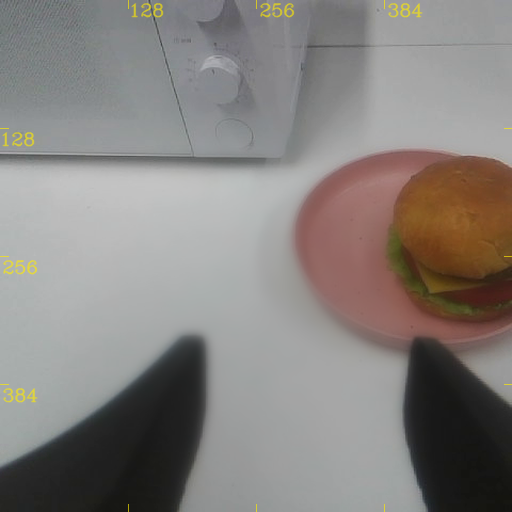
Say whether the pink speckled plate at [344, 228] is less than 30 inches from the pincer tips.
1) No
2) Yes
2

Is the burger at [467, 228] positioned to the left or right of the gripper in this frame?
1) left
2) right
2

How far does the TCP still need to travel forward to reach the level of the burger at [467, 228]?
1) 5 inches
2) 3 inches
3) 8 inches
3

